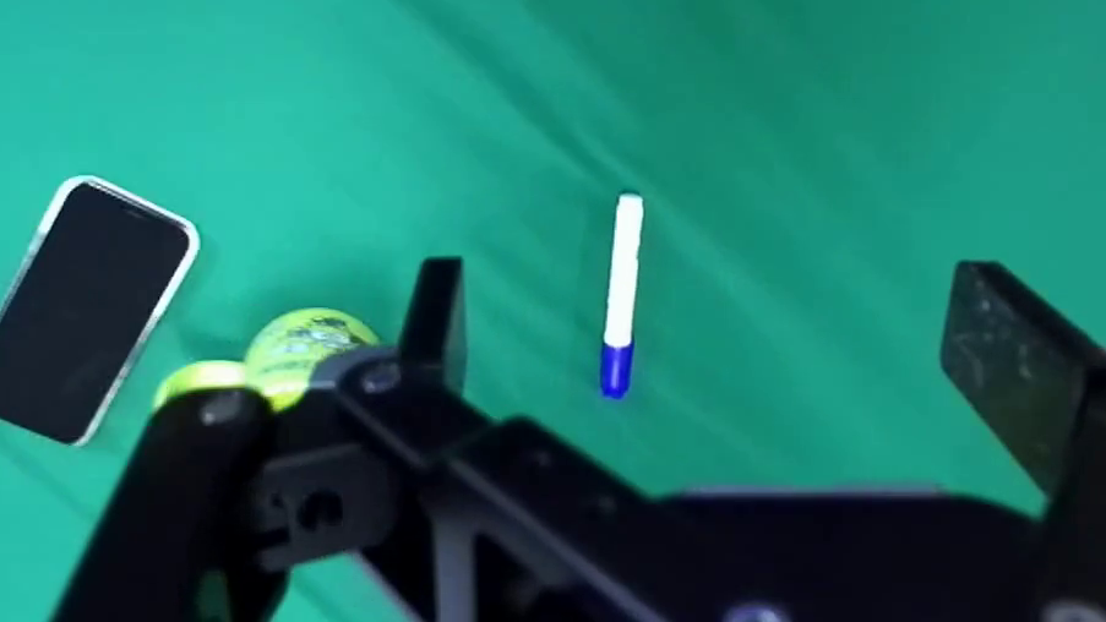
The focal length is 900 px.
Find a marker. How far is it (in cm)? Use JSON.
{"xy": [628, 207], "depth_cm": 53.8}
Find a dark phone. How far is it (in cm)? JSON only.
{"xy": [94, 287], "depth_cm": 49.5}
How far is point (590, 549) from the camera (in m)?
0.080
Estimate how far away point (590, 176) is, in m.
0.535
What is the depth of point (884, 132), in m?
0.566
